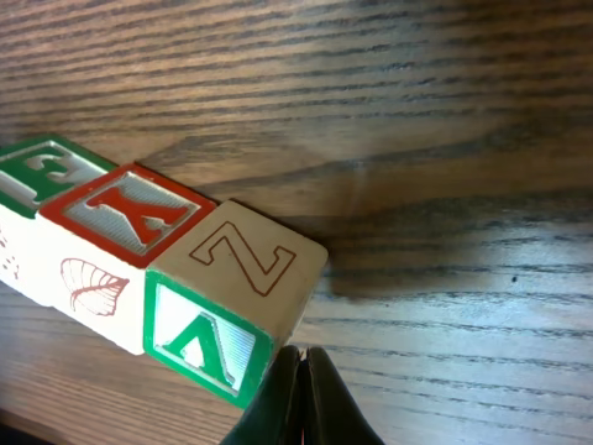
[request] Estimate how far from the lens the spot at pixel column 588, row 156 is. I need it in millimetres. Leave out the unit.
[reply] 69
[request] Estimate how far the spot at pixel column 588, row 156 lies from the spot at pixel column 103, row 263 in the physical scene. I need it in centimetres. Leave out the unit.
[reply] 9.6
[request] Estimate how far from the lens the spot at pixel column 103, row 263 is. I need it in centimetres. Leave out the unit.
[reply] 8.6
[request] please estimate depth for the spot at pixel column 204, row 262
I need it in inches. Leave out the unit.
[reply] 3.4
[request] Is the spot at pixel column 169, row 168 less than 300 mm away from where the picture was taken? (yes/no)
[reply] Yes
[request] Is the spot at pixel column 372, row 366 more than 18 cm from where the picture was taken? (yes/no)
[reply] No
